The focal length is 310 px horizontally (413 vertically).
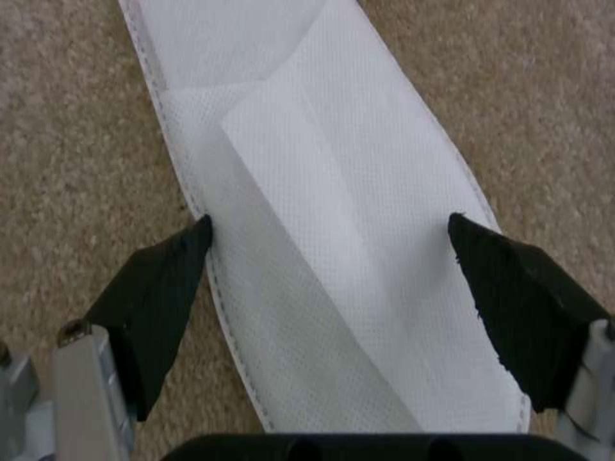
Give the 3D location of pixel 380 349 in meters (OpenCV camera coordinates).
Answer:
(0.030, 0.036, 0.126)

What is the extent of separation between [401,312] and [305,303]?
0.042 m

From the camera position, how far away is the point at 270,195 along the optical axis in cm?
12.7

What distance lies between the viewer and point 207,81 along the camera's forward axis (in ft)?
0.445

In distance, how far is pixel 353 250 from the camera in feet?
0.432

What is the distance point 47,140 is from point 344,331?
123 mm

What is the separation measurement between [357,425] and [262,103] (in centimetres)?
10.6

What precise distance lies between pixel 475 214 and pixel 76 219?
16.1 cm

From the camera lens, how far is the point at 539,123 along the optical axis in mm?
153

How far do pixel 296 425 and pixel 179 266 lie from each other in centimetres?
6.3

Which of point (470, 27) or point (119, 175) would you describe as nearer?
point (119, 175)

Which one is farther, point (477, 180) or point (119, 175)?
point (477, 180)

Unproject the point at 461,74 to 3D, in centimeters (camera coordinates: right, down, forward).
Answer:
(7.4, -5.7, 15.0)

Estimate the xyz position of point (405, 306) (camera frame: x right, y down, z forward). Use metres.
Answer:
(0.041, 0.024, 0.132)

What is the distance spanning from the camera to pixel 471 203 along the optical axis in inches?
5.57

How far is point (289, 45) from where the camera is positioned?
0.144 meters

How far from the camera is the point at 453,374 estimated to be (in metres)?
0.130

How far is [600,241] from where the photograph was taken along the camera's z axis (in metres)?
0.146

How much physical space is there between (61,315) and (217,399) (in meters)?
0.057

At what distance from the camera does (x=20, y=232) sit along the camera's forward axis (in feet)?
0.349

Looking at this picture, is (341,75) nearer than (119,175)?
No
